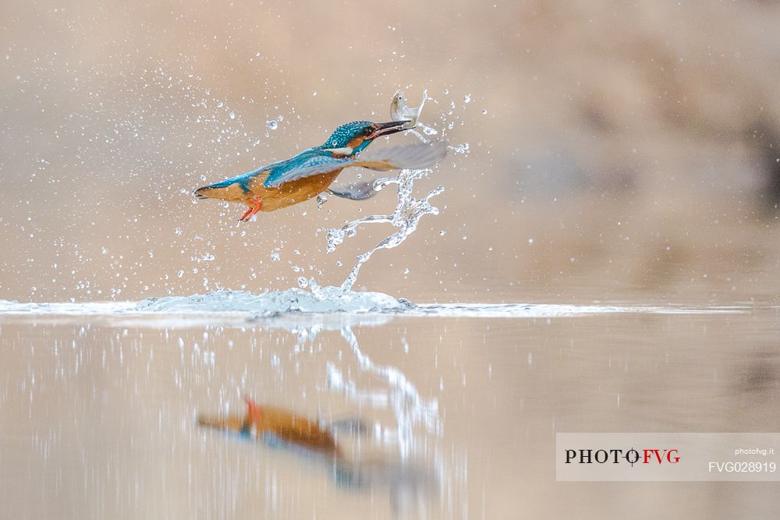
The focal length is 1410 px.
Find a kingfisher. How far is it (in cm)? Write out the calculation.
Position in the image: (323, 169)
Endpoints: (199, 197), (442, 141)
Apparent span = sqrt((442 - 199)^2 + (197 - 141)^2) = 249 px
True span: about 18.0 cm
Distance from the camera = focal length * true span / apparent span = 1410 * 18.0 / 249 = 101.9 cm
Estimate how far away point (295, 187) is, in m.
1.018
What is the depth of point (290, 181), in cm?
101.1
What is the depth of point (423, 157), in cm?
94.0
